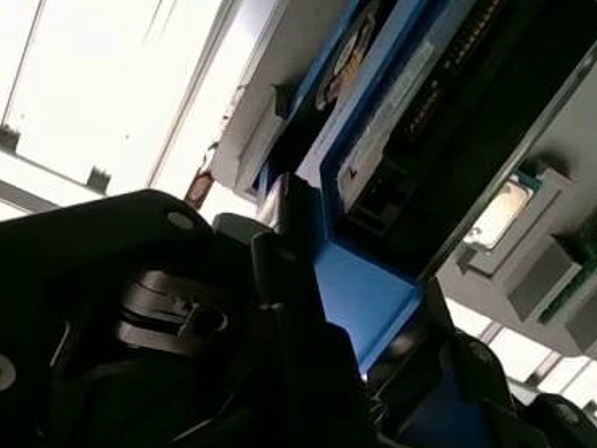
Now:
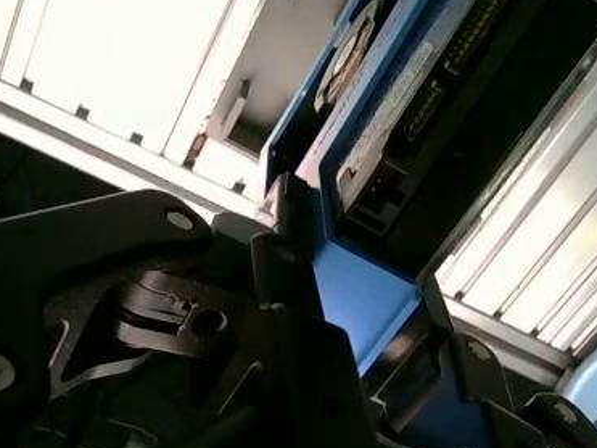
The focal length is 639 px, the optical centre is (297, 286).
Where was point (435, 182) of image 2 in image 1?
moved
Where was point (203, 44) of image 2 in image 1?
[208, 24]
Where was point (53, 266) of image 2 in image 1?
on the gripper
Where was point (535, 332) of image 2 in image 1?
out of view
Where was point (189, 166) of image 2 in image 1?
hidden
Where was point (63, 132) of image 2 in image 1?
out of view
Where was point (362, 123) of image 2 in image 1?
moved
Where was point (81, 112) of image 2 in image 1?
[6, 138]
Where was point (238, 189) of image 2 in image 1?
hidden
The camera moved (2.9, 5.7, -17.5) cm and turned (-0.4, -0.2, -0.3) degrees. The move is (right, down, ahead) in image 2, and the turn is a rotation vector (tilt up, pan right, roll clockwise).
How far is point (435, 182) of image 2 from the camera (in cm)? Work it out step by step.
Same point in image 1: it moved, so can't triangulate
Depth: about 12.6 cm
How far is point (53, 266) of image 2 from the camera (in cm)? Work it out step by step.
Same point in image 1: it moves with the camera, so can't triangulate
Depth: about 8.6 cm
